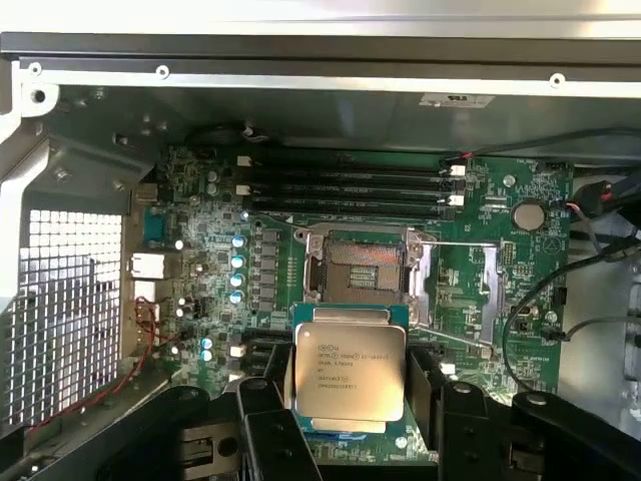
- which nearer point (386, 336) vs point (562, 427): Point (562, 427).
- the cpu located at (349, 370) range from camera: 14 cm.
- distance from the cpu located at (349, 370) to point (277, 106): 14 cm.
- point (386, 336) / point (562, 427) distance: 6 cm.
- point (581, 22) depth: 13 cm.
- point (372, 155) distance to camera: 29 cm.
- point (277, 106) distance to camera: 21 cm.
